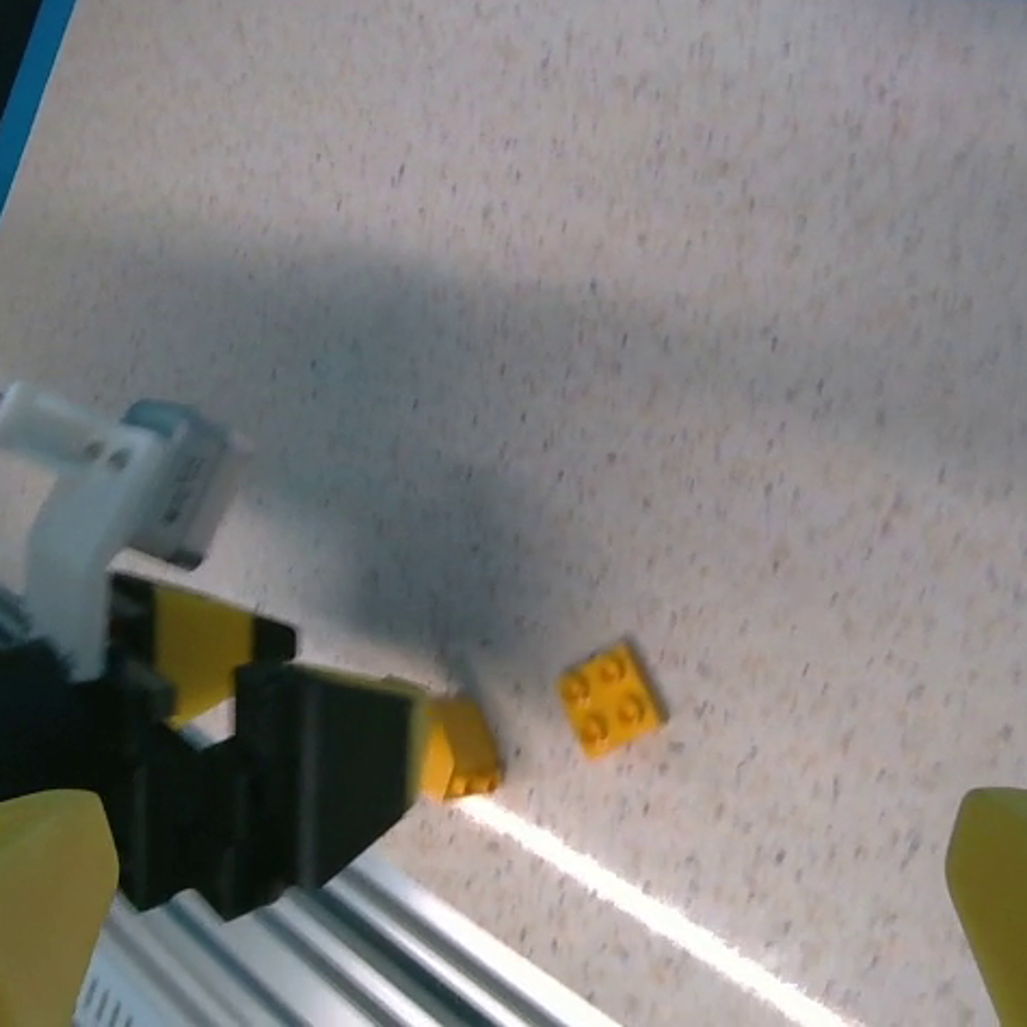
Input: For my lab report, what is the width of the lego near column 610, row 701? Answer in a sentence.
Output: The lego near column 610, row 701 has a width of 1.3 in.
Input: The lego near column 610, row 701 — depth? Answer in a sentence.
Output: Relative to the camera, the lego near column 610, row 701 sits at a depth of 11.9 in.
